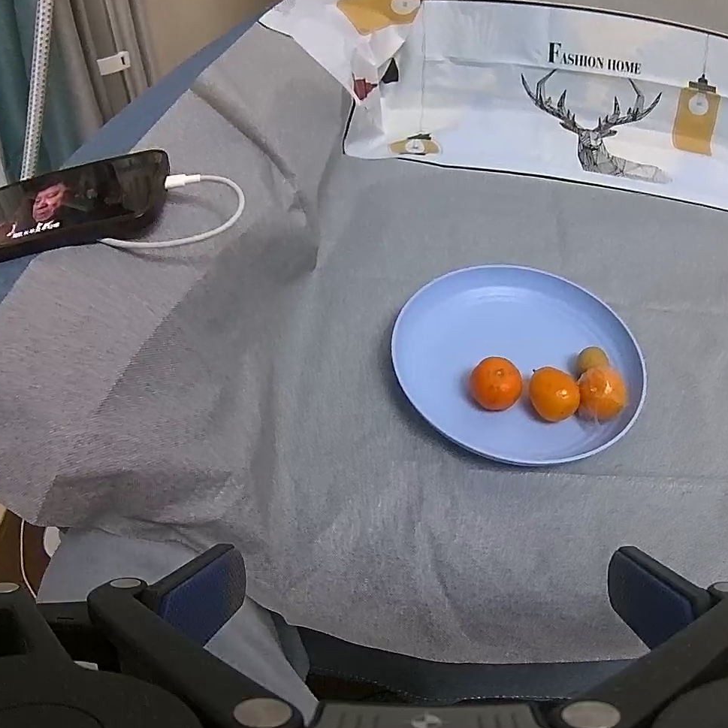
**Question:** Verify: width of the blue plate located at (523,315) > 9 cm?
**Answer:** yes

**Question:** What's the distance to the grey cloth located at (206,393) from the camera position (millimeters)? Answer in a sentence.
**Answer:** The grey cloth located at (206,393) sits 306 mm from the camera.

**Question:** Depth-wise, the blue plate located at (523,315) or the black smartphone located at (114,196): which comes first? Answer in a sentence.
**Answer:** Comparing how far the blue plate located at (523,315) and the black smartphone located at (114,196) are from the camera, the nearer is the black smartphone.

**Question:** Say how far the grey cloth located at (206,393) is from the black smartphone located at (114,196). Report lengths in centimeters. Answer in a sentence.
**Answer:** The estimated distance from the black smartphone located at (114,196) to the grey cloth located at (206,393) is 13.6 cm.

